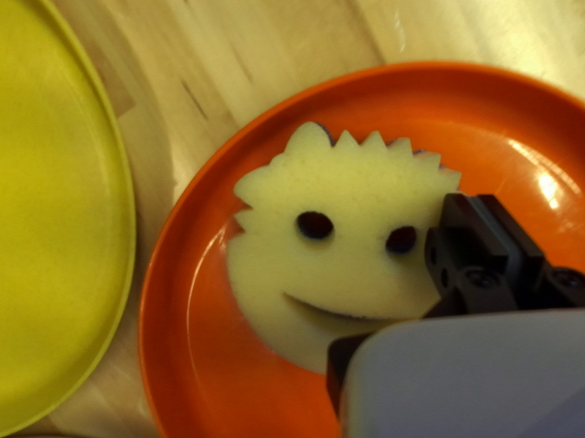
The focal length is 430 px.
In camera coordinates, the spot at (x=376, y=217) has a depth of 16.7 cm.
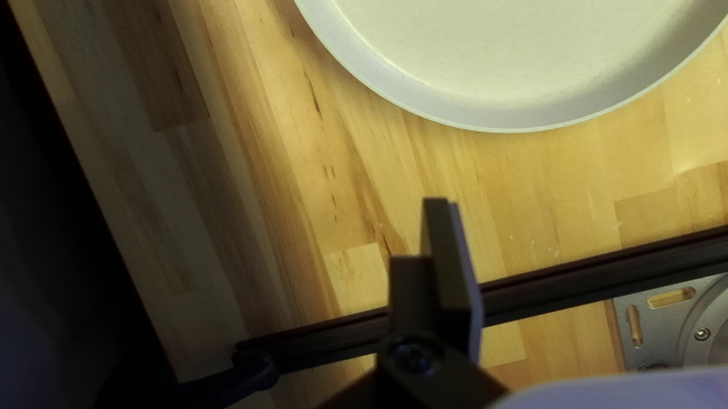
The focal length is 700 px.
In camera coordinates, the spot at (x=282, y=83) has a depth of 39.0 cm.
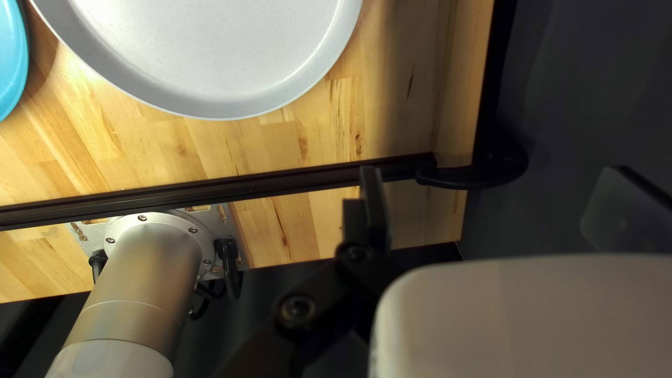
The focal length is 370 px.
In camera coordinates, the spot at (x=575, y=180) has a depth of 37.2 cm.
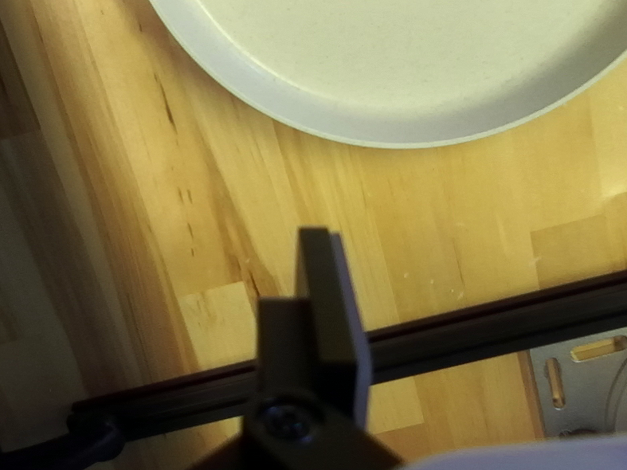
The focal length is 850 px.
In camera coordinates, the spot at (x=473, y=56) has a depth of 38.4 cm.
